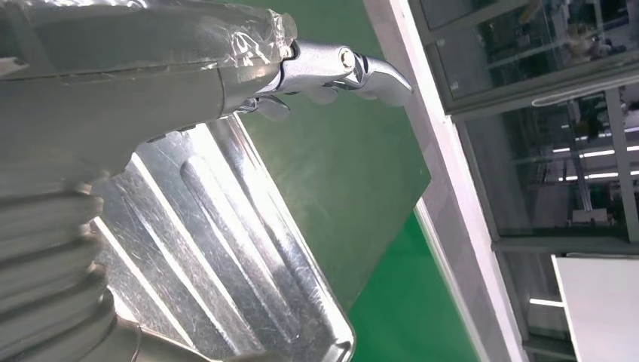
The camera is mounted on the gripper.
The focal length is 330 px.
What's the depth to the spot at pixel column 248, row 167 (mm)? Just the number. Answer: 295
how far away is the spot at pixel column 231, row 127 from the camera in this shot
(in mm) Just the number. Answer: 285
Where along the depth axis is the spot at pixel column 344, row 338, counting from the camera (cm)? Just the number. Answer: 35.5
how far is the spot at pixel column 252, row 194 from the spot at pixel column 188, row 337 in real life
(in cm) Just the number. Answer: 12.6
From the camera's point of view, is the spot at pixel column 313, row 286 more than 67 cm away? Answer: No.
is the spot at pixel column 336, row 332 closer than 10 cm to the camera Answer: No.
